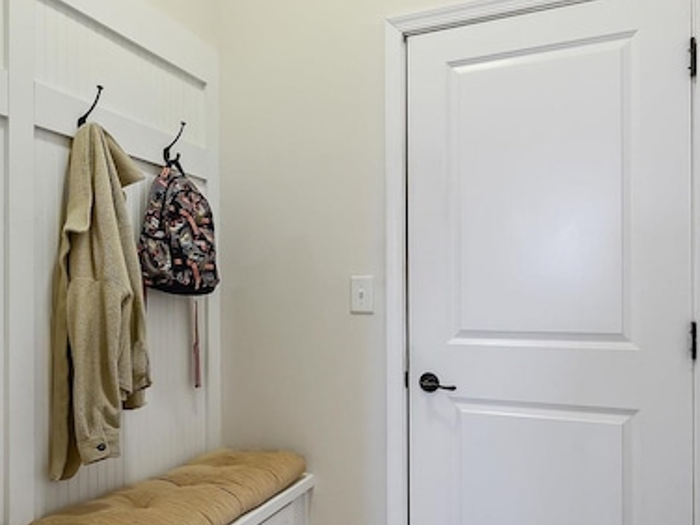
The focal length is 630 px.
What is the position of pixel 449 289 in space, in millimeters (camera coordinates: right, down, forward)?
(318, 93, 2101)

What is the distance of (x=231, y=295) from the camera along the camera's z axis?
2373 mm

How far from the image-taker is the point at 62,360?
62.6 inches

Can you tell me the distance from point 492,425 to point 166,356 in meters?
1.09

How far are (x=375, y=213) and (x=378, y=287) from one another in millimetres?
255

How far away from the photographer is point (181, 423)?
213 centimetres

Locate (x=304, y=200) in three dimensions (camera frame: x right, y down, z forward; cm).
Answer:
(-17, -22, 229)

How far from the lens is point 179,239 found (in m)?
1.96

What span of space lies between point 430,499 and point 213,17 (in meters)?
1.93

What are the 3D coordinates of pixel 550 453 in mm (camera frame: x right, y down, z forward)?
(608, 590, 1970)

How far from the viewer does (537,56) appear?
6.75ft

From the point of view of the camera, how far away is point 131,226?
179 cm

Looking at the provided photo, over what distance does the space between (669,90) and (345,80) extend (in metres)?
0.99

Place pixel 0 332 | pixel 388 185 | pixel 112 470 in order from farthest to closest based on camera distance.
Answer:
pixel 388 185 → pixel 112 470 → pixel 0 332

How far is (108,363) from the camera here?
1.60 m

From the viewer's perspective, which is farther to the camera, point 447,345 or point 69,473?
point 447,345

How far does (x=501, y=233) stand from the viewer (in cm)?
205

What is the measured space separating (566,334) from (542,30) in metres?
0.93

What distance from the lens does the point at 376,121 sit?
2206mm

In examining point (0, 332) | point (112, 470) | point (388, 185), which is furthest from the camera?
point (388, 185)

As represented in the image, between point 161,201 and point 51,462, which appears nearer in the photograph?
point 51,462

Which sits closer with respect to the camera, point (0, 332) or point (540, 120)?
point (0, 332)

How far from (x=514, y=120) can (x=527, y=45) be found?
0.23 metres
